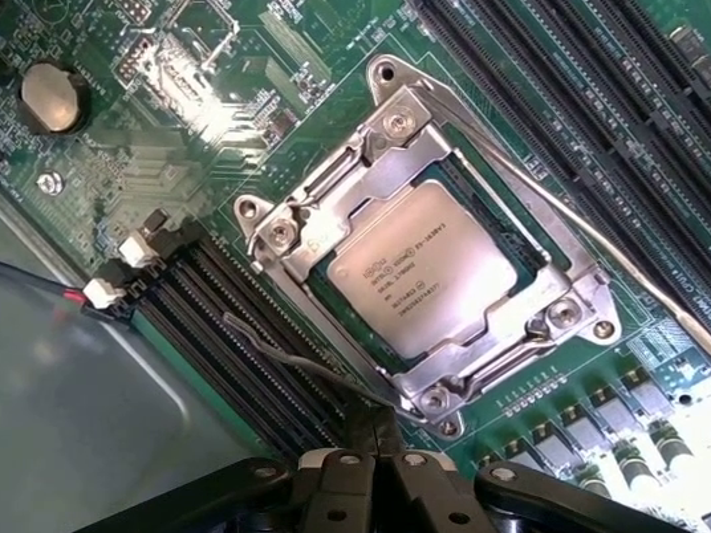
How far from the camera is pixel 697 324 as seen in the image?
14.5cm

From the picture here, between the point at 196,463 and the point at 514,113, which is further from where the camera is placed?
the point at 196,463

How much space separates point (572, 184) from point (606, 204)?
1.0cm

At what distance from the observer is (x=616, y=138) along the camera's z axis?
0.135 metres

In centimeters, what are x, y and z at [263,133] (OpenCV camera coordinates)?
(-2.7, -3.9, 15.5)

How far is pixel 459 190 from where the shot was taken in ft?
0.475

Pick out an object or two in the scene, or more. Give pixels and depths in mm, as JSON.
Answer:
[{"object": "cpu", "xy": [422, 269], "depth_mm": 150}]

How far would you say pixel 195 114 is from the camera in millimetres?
156

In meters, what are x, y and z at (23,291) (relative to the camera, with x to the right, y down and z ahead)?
(-0.104, 0.008, 0.158)

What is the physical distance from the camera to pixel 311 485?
108mm

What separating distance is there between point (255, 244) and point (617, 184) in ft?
0.335

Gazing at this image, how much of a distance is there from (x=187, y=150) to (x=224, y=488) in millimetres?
105

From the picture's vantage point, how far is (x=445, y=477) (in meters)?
0.104

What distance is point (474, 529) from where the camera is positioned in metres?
0.083

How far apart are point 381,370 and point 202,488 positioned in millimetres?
79

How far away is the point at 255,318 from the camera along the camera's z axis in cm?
17.0

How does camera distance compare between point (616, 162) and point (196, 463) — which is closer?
point (616, 162)

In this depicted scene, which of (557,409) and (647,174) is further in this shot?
(557,409)
